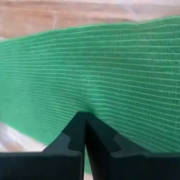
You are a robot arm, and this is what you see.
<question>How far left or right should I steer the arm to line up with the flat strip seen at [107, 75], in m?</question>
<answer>right 0.010</answer>
